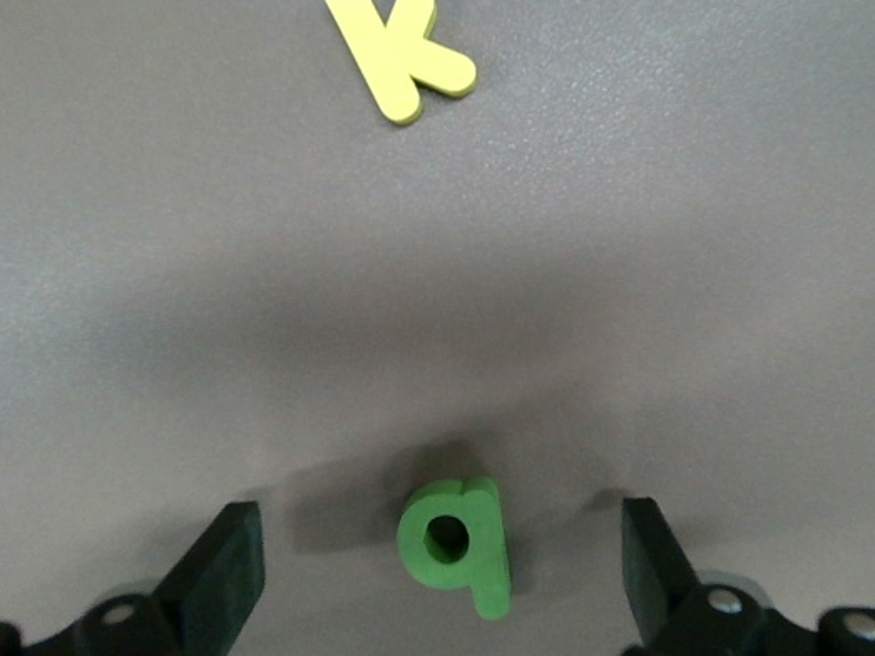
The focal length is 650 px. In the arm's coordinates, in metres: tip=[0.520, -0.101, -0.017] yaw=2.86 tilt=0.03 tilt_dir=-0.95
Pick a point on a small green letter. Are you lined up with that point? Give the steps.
Small green letter: at (450, 536)
Going straight down, the gripper lands at: (442, 514)
Gap right in the image ≈ 0.002 m
Gap up in the image ≈ -0.001 m
Image right, in the arm's axes = (cos(yaw), sin(yaw)) = (cos(2.86), sin(2.86)) = (-0.961, 0.278)
Image up, in the arm's axes = (-sin(yaw), cos(yaw)) = (-0.278, -0.961)
Move = gap right · image right + gap up · image up = 0.002 · (-0.961, 0.278) + (-0.001) · (-0.278, -0.961) = (-0.002, 0.002) m
Goal = tip + move = (0.520, -0.101) + (-0.002, 0.002) = (0.518, -0.099) m
Distance to move = √((-0.002)² + 0.002²) = 0.003 m
Lined up (within 0.02 m)? 0.003 < 0.02, so yes
